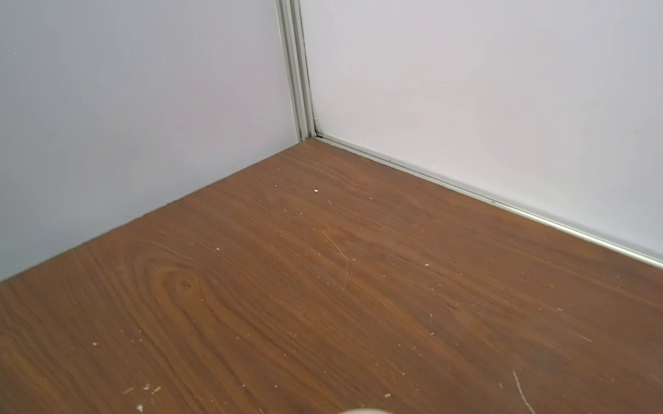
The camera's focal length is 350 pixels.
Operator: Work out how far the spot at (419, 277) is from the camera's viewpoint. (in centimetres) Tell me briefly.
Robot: 41.9 centimetres.
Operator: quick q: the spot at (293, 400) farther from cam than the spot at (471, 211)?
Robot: no
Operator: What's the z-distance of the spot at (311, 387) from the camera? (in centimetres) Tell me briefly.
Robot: About 31.2 centimetres from the camera.
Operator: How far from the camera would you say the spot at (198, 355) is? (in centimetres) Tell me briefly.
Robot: About 35.4 centimetres.
